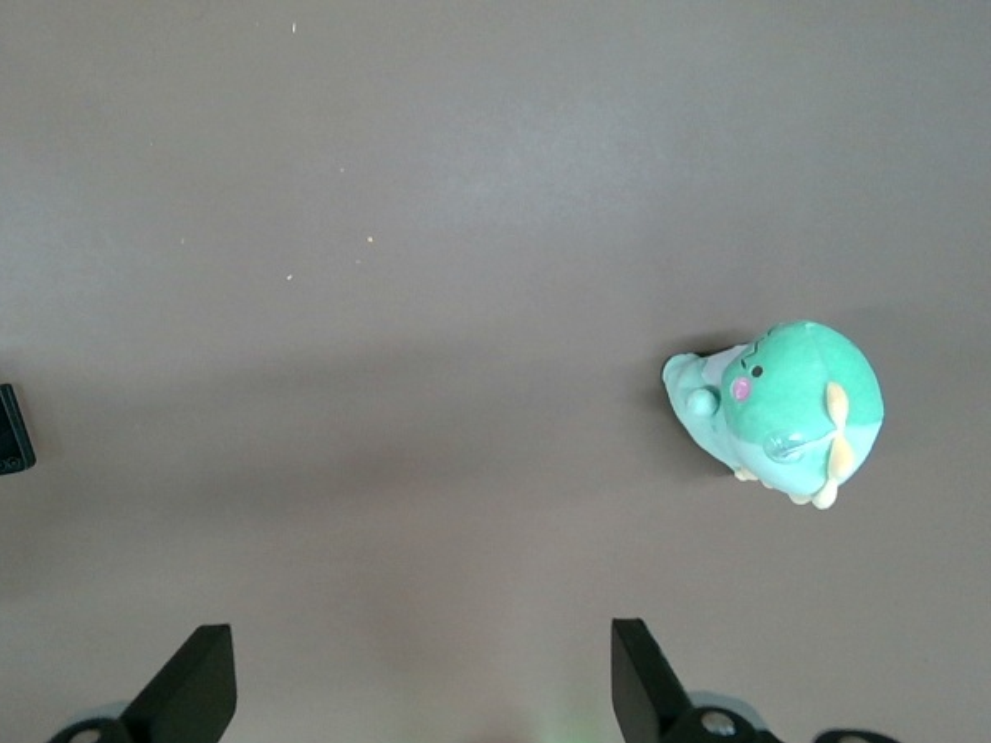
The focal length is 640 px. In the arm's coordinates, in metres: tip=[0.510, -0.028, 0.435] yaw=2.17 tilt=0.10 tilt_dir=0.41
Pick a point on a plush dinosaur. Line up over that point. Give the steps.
Plush dinosaur: at (783, 411)
Spot straight below the gripper: (458, 361)
Gap right in the image ≈ 0.223 m
Gap up in the image ≈ -0.011 m
Image right, in the arm's axes = (cos(yaw), sin(yaw)) = (cos(2.17), sin(2.17)) = (-0.564, 0.826)
Image up, in the arm's axes = (-sin(yaw), cos(yaw)) = (-0.826, -0.564)
Move = gap right · image right + gap up · image up = 0.223 · (-0.564, 0.826) + (-0.011) · (-0.826, -0.564) = (-0.117, 0.190) m
Target = tip + move = (0.510, -0.028) + (-0.117, 0.190) = (0.393, 0.162) m
Length of the move = √((-0.117)² + 0.190²) = 0.223 m
Already lined up (within 0.02 m)? 0.223 ≥ 0.02, so no
